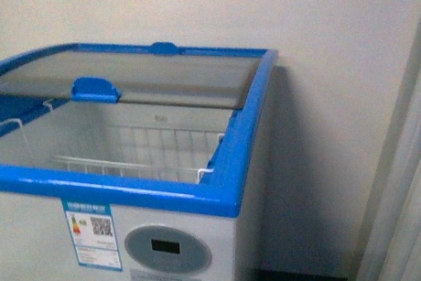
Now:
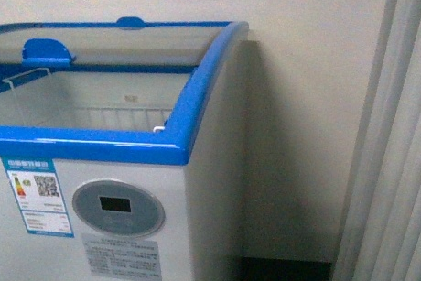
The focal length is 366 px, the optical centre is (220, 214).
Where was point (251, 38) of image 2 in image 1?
[279, 64]
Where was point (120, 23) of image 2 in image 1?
[154, 48]
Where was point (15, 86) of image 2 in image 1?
[53, 108]
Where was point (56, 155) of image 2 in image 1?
[113, 201]
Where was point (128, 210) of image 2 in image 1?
[177, 252]
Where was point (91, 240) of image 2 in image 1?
[139, 275]
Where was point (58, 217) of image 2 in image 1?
[109, 253]
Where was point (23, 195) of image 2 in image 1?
[78, 233]
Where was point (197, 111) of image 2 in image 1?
[244, 162]
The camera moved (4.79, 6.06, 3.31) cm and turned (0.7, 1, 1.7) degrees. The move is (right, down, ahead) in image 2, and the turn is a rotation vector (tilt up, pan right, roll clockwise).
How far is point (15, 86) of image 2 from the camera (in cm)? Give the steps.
Match in image 1: (53, 108)
Lens distortion: small
Corrected for the turn = (53, 108) rotated by (-0.7, -1, -1.7) degrees = (43, 117)
Parallax in y = 117 − 86 = 31 px
Pixels from centre = 117 − 214 = -97 px
Depth = (focal length × move down − pixels from centre × move ahead) ÷ parallax = (366 × 6.06 − (-97) × 3.31) ÷ 31 = (2217.96 − (-321.07)) ÷ 31 = 2539.03 ÷ 31 = 81.9 cm
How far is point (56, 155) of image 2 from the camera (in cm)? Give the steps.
Match in image 1: (113, 201)
Lens distortion: small
Corrected for the turn = (113, 201) rotated by (-0.7, -1, -1.7) degrees = (106, 209)
Parallax in y = 209 − 155 = 54 px
Pixels from centre = 209 − 214 = -5 px
Depth = (focal length × move down − pixels from centre × move ahead) ÷ parallax = (366 × 6.06 − (-5) × 3.31) ÷ 54 = (2217.96 − (-16.55)) ÷ 54 = 2234.51 ÷ 54 = 41.4 cm
